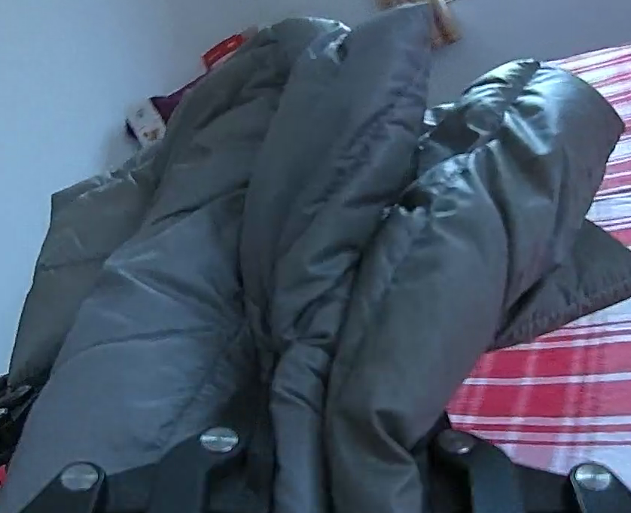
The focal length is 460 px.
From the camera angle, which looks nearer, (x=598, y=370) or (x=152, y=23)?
(x=598, y=370)

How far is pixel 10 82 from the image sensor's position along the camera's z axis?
158.5 cm

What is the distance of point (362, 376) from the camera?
8.9 centimetres

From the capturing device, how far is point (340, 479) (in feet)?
0.262

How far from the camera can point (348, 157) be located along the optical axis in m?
0.116

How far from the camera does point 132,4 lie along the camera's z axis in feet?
6.661

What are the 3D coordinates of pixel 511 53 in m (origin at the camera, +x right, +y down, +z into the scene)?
(0.952, -0.980, 1.959)

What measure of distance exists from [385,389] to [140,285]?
7.6cm

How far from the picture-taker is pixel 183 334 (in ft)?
0.381

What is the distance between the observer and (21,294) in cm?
160.3

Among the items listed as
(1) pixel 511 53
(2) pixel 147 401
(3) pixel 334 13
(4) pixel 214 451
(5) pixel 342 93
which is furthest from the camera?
(3) pixel 334 13

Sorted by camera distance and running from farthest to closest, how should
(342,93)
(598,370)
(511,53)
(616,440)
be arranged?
(511,53)
(598,370)
(616,440)
(342,93)

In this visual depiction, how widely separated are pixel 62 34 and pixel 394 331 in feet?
7.578

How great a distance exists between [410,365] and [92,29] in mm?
2378

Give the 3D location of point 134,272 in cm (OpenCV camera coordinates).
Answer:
(-5.2, 0.5, 12.7)

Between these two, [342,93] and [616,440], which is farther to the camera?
[616,440]

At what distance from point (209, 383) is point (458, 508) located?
6.6 cm

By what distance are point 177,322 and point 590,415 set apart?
28.1 centimetres

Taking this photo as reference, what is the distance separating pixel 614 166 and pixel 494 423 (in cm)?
41.2

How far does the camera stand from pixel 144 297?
0.401 feet

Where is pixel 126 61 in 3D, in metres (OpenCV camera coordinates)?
(-0.946, -0.954, 2.019)

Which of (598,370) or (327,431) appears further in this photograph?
(598,370)

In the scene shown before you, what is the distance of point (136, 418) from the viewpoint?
10.0 centimetres
